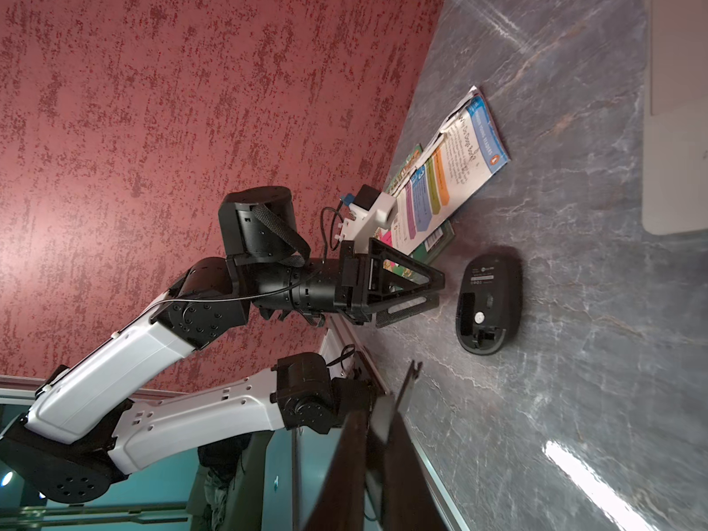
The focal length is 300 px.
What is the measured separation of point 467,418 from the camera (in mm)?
298

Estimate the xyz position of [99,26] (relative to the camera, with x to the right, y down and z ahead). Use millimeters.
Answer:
(-414, -364, 503)

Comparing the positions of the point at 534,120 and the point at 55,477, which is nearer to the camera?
the point at 534,120

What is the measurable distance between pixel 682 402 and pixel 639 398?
0.066ft

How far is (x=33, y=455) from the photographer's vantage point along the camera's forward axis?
0.32 meters

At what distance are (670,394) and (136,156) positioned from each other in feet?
2.46

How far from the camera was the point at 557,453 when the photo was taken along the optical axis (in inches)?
8.49

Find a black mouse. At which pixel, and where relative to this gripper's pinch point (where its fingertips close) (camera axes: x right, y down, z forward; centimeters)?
(490, 303), offset (12.1, -1.6, 17.4)

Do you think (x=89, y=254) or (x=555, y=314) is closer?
(x=555, y=314)

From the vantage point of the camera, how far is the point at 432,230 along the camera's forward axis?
0.42m

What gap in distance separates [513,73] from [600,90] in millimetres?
133

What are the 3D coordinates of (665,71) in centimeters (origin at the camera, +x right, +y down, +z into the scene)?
(22.2, -12.9, 19.7)

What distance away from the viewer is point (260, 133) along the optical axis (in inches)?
24.03

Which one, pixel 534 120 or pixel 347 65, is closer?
pixel 534 120

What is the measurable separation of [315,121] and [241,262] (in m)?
0.43

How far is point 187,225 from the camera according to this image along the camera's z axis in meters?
0.62

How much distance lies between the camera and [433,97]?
0.53 metres

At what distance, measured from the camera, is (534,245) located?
0.893 feet
